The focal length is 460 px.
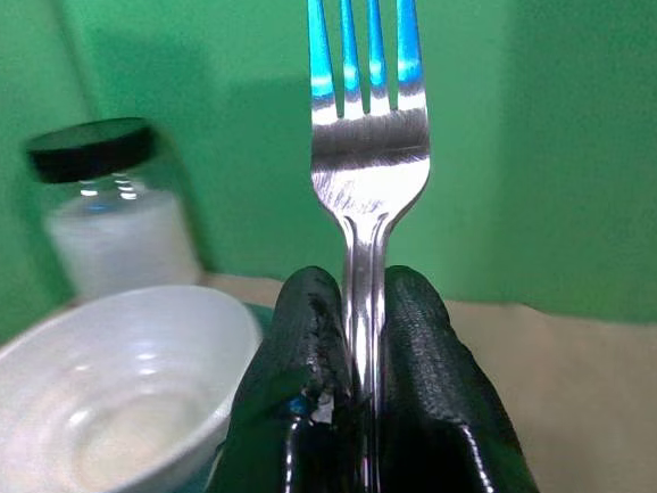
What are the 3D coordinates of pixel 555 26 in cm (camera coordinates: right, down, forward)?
(12.8, -12.4, 26.3)

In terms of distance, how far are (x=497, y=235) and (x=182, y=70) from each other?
28.7 centimetres

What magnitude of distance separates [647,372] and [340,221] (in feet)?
0.970

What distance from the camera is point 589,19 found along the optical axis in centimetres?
25.6

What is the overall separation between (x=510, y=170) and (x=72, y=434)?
1.016ft

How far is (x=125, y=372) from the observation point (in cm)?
28.0

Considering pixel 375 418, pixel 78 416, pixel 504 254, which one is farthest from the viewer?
pixel 504 254

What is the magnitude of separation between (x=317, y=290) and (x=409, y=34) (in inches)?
2.71

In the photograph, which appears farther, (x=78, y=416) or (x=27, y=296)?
(x=27, y=296)

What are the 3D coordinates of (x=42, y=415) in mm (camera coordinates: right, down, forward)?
(-153, 90, 241)

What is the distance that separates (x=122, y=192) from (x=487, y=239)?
0.277m

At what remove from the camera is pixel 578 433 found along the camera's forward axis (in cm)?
26.4

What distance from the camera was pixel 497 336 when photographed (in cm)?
34.1

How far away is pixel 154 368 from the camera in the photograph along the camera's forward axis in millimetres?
290

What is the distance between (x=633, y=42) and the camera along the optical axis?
252 millimetres

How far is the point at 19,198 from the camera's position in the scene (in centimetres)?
35.9

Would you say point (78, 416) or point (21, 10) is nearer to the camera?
point (78, 416)

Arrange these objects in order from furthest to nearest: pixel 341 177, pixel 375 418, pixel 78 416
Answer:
1. pixel 78 416
2. pixel 341 177
3. pixel 375 418

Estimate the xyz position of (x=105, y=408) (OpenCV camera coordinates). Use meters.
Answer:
(-0.131, 0.094, 0.264)

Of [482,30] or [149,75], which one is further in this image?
[149,75]

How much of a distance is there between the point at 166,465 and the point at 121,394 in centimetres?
10.6

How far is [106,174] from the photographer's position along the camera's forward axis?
330mm

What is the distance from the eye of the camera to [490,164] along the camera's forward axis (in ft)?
1.030
